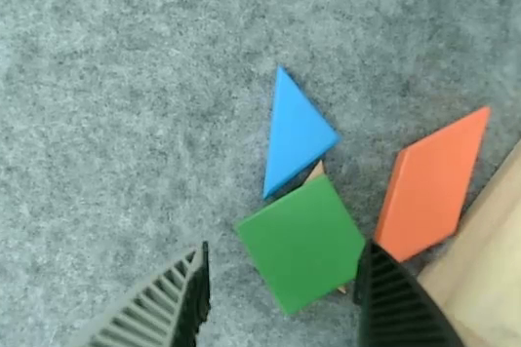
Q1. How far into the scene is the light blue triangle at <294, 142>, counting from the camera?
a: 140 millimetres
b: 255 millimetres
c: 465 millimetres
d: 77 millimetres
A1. a: 140 millimetres

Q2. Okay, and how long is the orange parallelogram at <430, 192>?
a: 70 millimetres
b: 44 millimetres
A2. b: 44 millimetres

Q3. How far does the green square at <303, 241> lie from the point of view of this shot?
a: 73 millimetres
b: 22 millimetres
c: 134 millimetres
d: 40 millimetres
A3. c: 134 millimetres

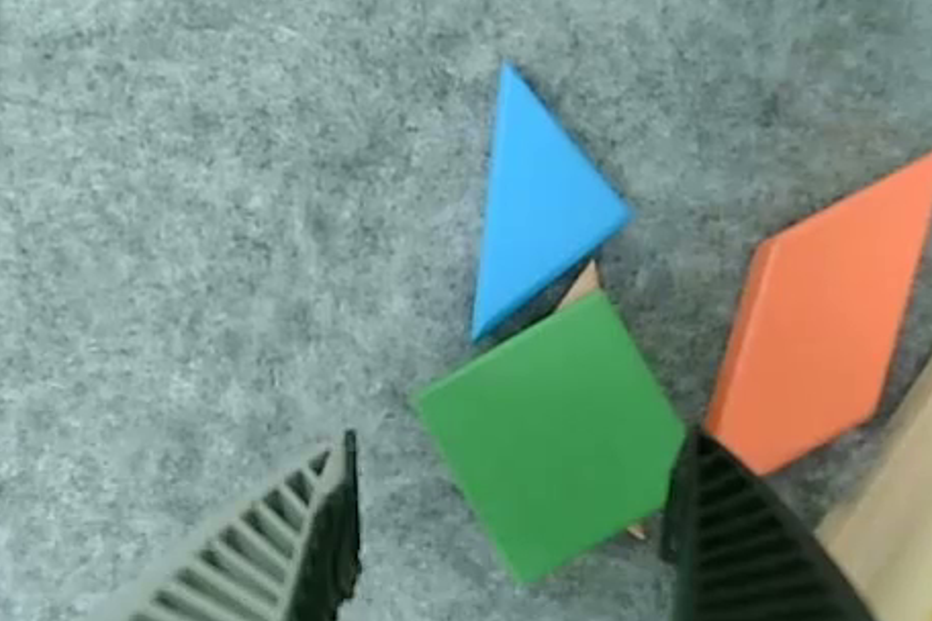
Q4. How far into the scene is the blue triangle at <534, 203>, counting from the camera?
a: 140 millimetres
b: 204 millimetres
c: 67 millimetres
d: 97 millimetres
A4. a: 140 millimetres

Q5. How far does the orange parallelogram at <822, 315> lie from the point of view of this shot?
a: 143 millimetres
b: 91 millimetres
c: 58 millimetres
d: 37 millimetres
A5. a: 143 millimetres

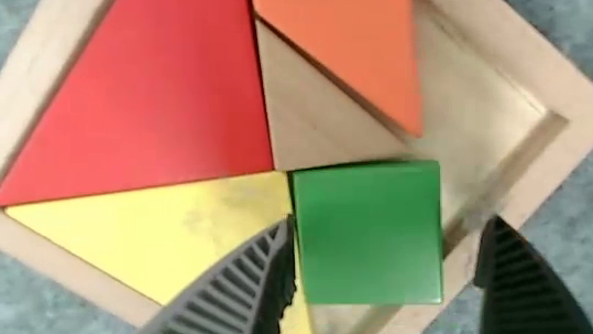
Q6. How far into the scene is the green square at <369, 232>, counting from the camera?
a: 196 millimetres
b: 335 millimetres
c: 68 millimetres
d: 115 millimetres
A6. d: 115 millimetres

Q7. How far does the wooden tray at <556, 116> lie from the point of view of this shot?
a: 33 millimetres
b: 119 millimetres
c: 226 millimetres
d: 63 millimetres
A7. b: 119 millimetres

